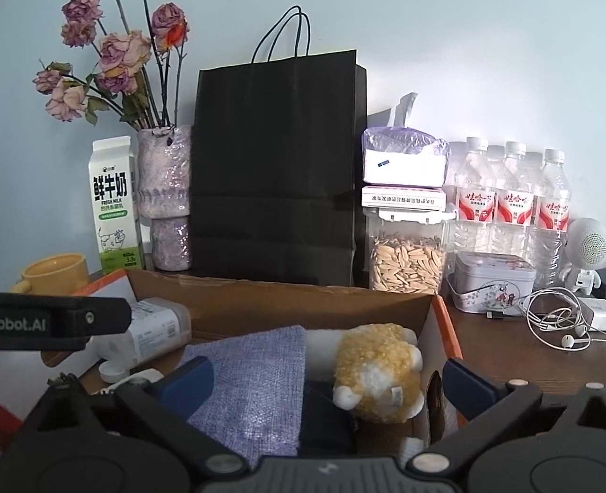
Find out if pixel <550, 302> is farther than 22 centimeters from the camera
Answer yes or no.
Yes

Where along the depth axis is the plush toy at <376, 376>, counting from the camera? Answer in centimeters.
About 18.8 centimeters

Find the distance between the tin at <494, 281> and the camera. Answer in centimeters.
About 39.1 centimeters

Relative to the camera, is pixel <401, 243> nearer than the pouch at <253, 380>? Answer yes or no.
No

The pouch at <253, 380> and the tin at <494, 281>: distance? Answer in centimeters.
About 33.4 centimeters

